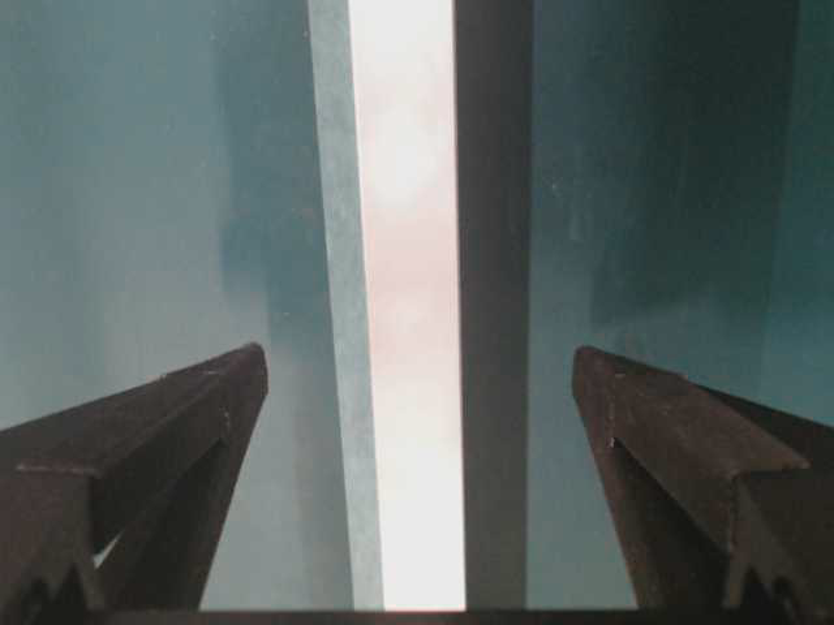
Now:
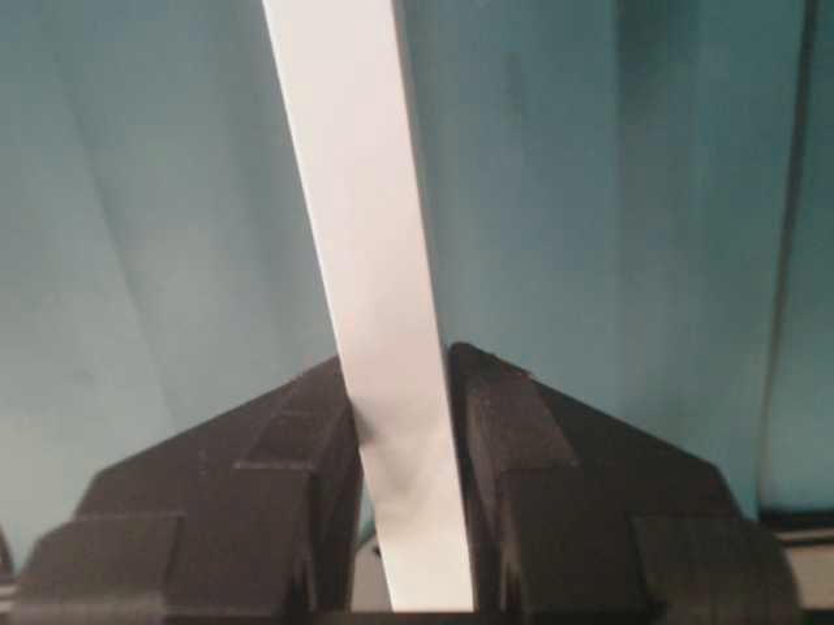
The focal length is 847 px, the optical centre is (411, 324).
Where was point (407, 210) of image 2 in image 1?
moved
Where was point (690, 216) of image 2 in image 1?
out of view
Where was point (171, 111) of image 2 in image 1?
out of view
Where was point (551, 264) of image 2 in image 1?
out of view
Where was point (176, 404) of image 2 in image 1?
out of view
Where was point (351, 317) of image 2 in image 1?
moved
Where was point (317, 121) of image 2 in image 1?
moved
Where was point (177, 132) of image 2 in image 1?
out of view
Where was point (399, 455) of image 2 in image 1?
moved
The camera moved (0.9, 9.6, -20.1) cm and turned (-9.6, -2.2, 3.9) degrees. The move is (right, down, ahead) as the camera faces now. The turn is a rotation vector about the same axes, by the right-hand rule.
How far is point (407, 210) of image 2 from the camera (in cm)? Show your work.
In image 1: it moved, so can't triangulate
Depth by eye ≈ 11.6 cm
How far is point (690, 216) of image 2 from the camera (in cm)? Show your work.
In image 1: out of view, so can't triangulate
Depth by eye ≈ 40.3 cm
